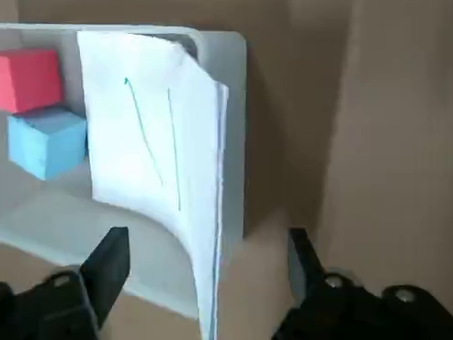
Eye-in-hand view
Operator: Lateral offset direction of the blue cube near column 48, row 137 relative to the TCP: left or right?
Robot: left
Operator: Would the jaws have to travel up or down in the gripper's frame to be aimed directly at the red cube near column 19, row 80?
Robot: up
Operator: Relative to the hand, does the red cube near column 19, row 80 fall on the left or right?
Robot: left
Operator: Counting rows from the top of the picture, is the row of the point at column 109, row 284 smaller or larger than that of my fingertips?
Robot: larger
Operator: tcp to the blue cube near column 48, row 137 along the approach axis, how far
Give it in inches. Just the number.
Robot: 8.8
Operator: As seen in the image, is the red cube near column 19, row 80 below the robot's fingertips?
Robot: no
